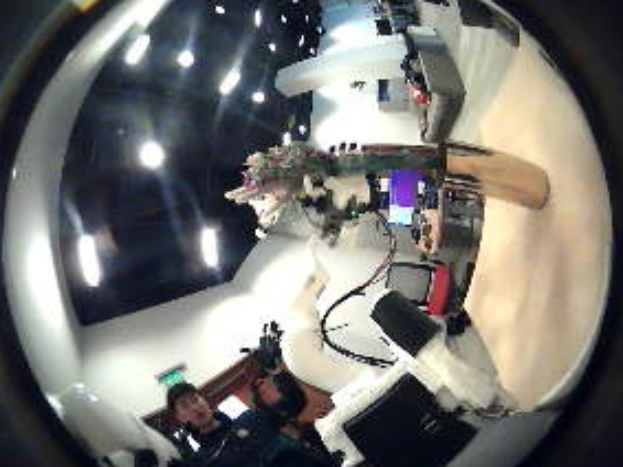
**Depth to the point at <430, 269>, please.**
About 1.56 meters.

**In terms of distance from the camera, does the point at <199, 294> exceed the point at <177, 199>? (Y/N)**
Y.

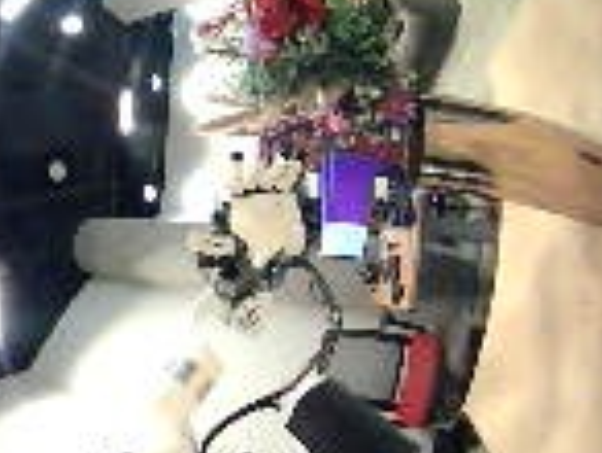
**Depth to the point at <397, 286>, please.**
About 1.48 meters.

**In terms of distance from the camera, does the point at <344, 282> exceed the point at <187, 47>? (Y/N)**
N.

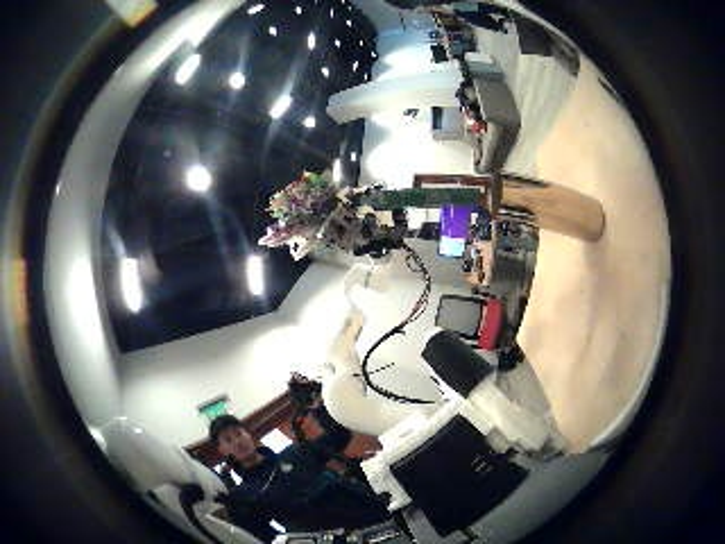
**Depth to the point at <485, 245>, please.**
About 1.21 meters.

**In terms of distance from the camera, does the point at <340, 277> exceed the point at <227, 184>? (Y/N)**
Y.

